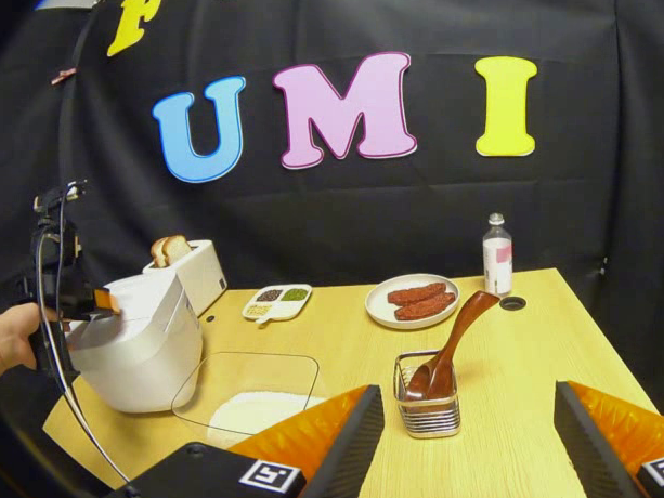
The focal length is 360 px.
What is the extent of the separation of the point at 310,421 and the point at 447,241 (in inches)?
32.36

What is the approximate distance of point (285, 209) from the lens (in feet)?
3.081

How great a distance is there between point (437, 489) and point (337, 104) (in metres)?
0.888

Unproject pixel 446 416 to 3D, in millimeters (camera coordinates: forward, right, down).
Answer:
(351, 117, 228)

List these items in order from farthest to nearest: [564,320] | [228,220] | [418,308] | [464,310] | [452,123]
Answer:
[228,220] > [452,123] > [418,308] > [564,320] > [464,310]

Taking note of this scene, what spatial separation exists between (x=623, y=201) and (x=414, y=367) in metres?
0.795

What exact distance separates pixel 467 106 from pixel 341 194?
0.406m

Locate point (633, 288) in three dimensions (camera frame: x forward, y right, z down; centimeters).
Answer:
(67.9, 80.8, 14.1)

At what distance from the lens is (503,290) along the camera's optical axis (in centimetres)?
64.5

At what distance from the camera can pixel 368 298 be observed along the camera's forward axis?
0.745 metres

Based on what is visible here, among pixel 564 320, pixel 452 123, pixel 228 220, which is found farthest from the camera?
pixel 228 220

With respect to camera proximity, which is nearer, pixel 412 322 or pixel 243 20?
pixel 412 322

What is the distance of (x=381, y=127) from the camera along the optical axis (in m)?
0.807

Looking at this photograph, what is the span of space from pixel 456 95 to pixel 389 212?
1.245 feet

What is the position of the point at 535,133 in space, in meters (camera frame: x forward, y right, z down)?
(0.719, 0.494, -0.341)

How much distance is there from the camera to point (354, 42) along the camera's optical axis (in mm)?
742

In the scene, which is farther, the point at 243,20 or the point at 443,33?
the point at 243,20

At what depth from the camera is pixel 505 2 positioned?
0.612m

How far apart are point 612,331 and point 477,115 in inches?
33.56

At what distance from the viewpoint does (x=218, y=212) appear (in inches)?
38.44

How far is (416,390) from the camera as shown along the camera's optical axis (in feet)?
1.250

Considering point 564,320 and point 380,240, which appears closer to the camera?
point 564,320

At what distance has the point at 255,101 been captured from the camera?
2.779 ft
